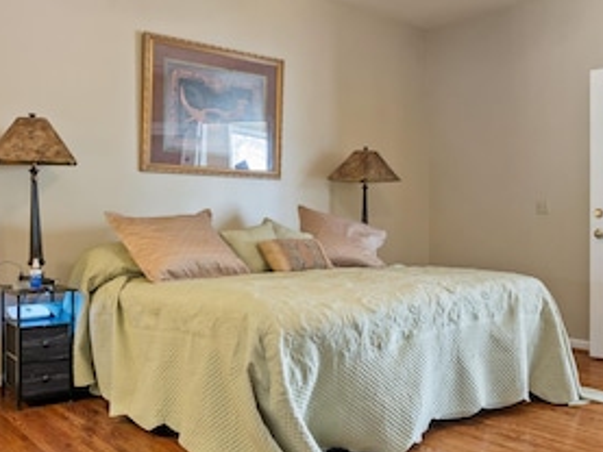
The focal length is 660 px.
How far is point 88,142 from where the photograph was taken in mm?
3925

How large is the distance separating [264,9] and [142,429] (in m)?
3.01

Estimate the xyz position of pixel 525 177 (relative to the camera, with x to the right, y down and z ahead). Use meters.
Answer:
(1.74, -0.38, 4.95)

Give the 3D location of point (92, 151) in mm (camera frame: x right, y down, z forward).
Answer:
(-1217, -442, 3938)

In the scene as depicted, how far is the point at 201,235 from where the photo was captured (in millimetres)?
3690

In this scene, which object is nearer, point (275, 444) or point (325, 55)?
point (275, 444)

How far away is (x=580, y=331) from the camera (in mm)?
4666

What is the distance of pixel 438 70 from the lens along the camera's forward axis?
5611 millimetres

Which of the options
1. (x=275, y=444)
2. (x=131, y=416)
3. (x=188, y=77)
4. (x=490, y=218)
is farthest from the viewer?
(x=490, y=218)

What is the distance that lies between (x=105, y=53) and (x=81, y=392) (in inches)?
77.2

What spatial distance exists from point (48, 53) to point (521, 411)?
10.5 feet

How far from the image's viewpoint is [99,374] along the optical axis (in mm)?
3413

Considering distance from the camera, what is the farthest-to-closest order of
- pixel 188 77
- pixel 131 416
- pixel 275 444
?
1. pixel 188 77
2. pixel 131 416
3. pixel 275 444

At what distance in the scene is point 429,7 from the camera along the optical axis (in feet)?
16.8

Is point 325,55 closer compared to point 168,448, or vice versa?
point 168,448

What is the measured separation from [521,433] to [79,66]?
3.10 meters

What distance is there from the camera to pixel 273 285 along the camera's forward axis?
307 centimetres

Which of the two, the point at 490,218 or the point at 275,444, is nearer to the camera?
the point at 275,444

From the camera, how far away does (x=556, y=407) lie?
10.7 feet

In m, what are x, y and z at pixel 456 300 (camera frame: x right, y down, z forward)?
(0.72, 0.35, 2.98)

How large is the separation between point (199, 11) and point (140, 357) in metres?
2.40

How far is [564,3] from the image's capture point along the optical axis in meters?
4.65

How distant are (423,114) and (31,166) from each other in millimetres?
3347
